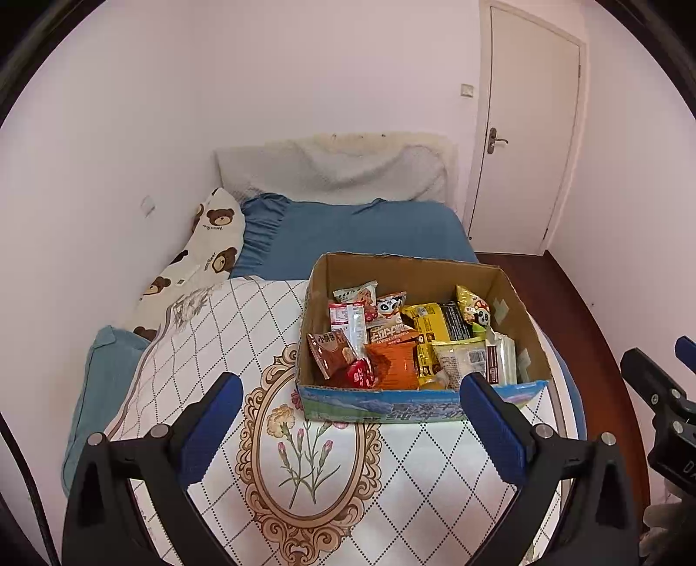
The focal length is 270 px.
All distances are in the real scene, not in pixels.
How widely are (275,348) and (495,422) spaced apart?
41.6 centimetres

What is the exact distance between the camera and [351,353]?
400 mm

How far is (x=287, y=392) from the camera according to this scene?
39.3cm

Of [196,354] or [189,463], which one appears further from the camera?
[196,354]

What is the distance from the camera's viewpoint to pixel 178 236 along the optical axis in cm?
121.9

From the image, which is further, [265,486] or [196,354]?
[196,354]

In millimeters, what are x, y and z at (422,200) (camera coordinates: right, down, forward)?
(484, -637, 1668)

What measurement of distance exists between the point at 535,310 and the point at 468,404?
194.9cm

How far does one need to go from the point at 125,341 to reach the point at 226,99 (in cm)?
152.1

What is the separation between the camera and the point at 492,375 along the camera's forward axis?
0.349m

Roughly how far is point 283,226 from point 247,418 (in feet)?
4.173

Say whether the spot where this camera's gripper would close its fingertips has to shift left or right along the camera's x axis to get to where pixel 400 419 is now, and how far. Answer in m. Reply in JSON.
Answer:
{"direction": "right", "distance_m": 0.071}

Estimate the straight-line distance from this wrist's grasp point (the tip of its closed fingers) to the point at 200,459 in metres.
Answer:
0.084

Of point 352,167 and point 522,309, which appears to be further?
point 352,167

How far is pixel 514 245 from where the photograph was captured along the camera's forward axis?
1.995 metres

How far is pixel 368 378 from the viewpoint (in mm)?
382

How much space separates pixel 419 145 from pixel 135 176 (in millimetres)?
1588

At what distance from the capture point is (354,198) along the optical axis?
1.675 metres

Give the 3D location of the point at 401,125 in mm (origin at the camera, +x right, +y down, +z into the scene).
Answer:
(325, -1069, 1409)

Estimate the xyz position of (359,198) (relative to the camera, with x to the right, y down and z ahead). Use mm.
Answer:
(63, -635, 1673)

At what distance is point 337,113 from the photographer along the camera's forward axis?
137.2 centimetres

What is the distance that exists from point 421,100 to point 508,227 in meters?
1.240

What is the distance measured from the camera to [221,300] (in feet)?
1.751

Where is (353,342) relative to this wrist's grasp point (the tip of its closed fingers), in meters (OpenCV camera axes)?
(0.006, 0.041, 0.292)

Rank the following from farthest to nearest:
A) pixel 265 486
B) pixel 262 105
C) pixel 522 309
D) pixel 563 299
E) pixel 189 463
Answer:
pixel 563 299 → pixel 262 105 → pixel 522 309 → pixel 265 486 → pixel 189 463

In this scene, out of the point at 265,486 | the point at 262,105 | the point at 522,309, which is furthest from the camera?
the point at 262,105

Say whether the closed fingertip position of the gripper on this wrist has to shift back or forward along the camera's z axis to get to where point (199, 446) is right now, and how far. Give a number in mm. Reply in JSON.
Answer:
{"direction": "back", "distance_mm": 60}
